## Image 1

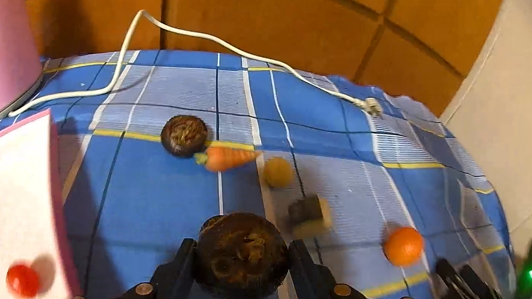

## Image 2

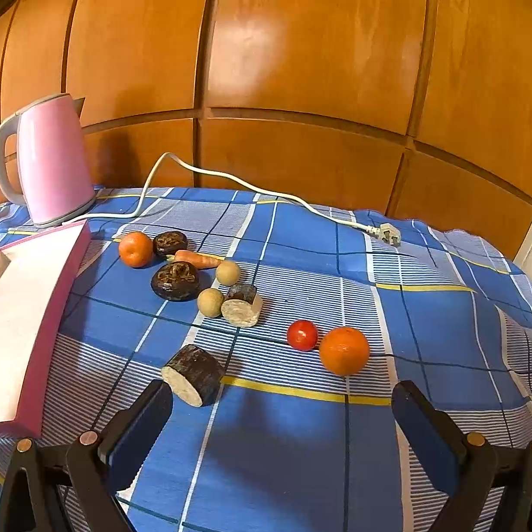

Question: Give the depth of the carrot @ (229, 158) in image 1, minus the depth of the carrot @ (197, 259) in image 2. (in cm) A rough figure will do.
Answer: -8 cm.

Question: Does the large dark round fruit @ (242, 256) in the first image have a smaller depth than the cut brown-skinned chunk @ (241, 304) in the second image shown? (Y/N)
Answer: Y.

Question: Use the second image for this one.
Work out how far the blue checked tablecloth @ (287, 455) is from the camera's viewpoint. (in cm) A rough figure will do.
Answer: Around 15 cm.

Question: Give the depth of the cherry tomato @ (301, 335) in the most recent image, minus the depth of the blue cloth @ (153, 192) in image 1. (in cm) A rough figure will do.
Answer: 3 cm.

